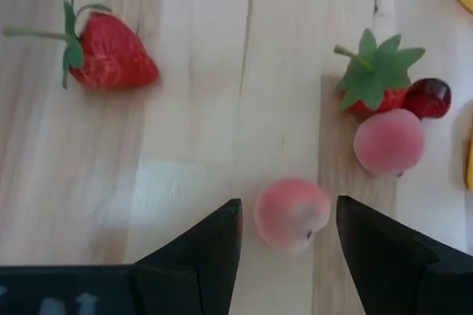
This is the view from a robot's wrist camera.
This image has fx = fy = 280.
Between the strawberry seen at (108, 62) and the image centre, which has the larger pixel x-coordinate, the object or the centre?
the centre

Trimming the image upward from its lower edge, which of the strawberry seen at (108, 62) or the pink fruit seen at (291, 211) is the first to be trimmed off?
the pink fruit

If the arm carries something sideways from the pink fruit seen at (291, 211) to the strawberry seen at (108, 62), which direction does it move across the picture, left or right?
left

